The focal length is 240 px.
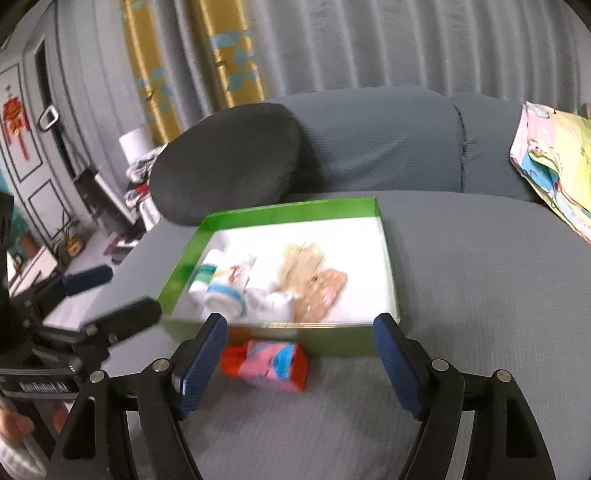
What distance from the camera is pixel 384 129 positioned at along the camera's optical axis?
0.465 metres

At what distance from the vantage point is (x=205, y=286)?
30.8 cm

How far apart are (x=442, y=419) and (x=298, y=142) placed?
42.2 centimetres

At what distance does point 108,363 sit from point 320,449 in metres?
0.331

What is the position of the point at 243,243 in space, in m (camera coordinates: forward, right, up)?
(0.382, -0.082, -0.005)

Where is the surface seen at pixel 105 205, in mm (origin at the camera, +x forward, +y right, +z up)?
(1038, -1053, 209)

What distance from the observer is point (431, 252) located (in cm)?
31.7

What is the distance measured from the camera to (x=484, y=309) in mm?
222

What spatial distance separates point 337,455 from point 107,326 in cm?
20.5

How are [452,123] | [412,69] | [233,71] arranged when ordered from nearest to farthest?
[452,123]
[412,69]
[233,71]

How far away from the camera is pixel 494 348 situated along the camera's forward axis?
0.181 meters

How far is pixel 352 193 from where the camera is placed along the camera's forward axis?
0.496 meters

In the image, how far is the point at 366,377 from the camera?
0.206m

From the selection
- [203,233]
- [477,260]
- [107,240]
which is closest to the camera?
[477,260]

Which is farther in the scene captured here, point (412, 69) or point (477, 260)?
point (412, 69)

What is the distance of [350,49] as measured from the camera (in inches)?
26.45

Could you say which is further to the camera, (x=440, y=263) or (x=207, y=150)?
(x=207, y=150)

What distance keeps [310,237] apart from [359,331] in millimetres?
199

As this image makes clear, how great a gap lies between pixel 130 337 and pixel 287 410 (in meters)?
0.167

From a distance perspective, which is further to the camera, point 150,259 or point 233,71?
point 233,71

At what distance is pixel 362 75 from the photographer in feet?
2.407

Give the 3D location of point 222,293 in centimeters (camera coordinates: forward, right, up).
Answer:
(27.5, -8.7, -6.2)

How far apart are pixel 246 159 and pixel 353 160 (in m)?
0.235
